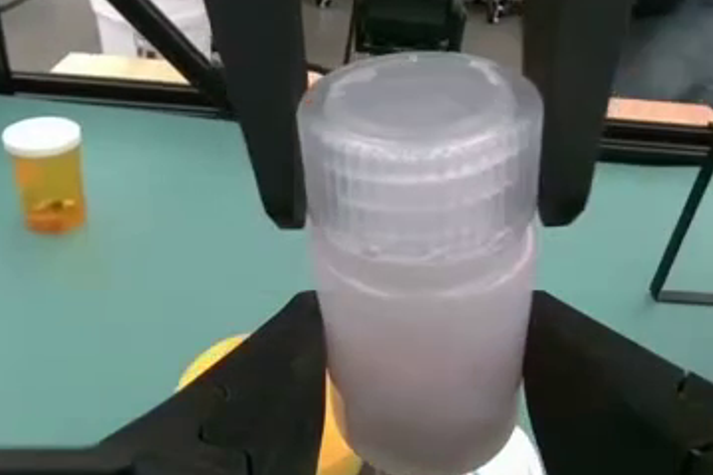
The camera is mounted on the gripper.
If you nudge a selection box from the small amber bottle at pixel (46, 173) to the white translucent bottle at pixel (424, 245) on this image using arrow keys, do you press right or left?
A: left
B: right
B: right
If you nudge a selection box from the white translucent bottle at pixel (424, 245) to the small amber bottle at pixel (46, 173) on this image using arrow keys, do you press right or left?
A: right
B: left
B: left
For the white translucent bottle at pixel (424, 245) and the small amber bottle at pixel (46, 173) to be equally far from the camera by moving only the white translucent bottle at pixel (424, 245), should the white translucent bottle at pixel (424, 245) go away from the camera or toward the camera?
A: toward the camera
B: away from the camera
B: away from the camera
